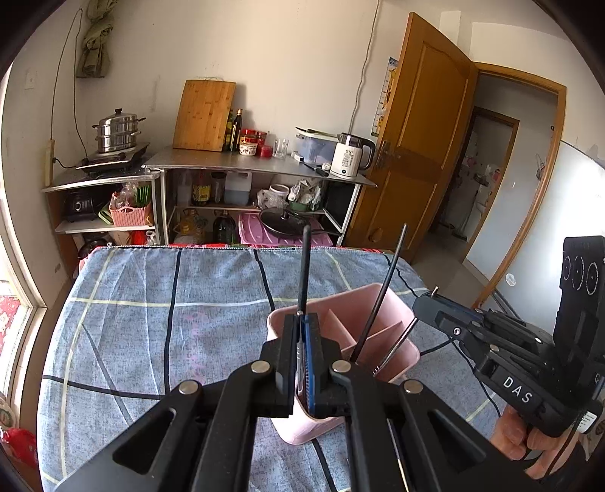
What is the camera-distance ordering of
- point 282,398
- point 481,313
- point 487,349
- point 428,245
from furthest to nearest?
point 428,245 > point 481,313 > point 487,349 > point 282,398

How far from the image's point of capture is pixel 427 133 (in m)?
1.18

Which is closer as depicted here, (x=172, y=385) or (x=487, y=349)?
(x=487, y=349)

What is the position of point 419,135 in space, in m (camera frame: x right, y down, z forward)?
(0.767, -0.794, 1.179)

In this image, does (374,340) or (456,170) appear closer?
(374,340)

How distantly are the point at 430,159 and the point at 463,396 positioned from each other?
153.4 centimetres

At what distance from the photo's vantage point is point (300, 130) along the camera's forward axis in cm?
116.4

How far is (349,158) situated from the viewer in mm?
1081

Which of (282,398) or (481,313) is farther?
(481,313)

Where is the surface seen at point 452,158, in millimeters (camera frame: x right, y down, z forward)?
(1152, -769, 1354)

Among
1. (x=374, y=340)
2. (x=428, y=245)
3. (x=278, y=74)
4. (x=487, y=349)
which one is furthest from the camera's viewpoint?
(x=428, y=245)

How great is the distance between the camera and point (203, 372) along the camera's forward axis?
0.818ft

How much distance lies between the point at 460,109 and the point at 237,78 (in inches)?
59.63

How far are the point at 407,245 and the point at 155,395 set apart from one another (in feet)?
6.32

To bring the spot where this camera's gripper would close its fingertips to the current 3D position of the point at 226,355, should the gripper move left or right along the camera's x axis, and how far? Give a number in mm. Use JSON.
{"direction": "left", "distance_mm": 95}

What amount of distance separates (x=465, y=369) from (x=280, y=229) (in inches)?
42.01

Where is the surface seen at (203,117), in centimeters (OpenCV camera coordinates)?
(-53.6, -80.3, 105.5)

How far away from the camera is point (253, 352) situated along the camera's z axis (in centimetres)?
29.2

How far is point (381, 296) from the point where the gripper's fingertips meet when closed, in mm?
85

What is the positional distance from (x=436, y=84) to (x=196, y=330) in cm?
171.8

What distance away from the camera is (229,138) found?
1188mm

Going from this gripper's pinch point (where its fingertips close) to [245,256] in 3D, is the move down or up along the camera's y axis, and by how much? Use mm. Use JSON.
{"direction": "up", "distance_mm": 44}

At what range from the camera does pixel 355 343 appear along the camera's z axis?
198mm

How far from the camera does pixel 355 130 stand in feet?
4.65

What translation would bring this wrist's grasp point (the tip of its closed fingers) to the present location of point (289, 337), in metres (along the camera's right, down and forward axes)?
(-0.004, -0.002, -0.034)

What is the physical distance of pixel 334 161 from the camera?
3.703 ft

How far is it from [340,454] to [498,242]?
9.315 feet
